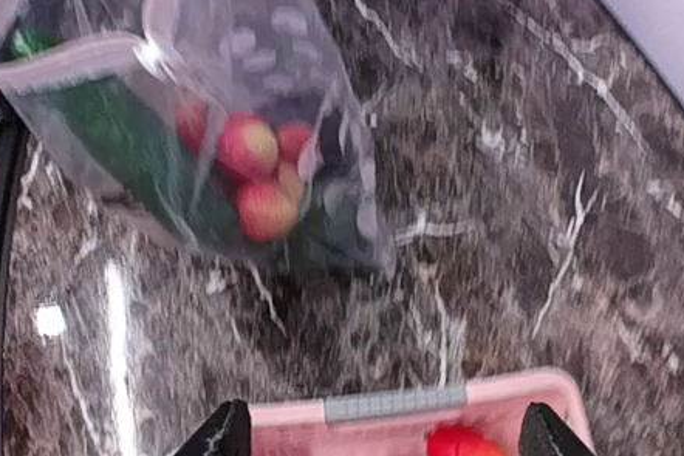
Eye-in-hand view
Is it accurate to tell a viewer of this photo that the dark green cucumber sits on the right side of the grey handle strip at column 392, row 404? No.
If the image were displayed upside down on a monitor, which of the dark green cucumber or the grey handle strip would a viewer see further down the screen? The dark green cucumber.
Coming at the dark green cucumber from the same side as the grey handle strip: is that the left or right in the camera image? Right.
